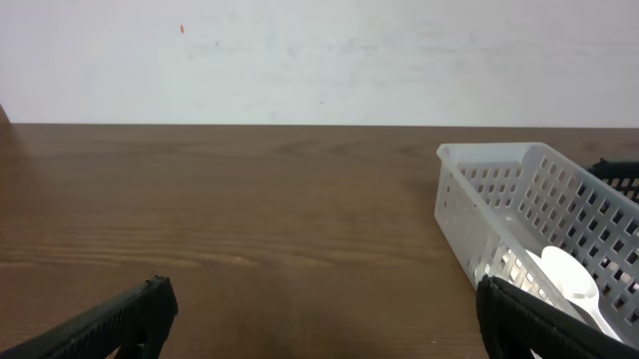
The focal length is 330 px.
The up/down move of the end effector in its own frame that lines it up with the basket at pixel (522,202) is 11.8 cm down.
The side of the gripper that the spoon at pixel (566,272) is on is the right.
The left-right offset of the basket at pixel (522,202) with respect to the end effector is 23.5 cm to the right.
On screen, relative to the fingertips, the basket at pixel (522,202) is higher.
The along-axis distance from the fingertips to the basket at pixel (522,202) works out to 25.7 cm.
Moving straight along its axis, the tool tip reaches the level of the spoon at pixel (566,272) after 15.6 cm.
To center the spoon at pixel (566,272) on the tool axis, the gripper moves 22.4 cm to the right and 13.3 cm down.
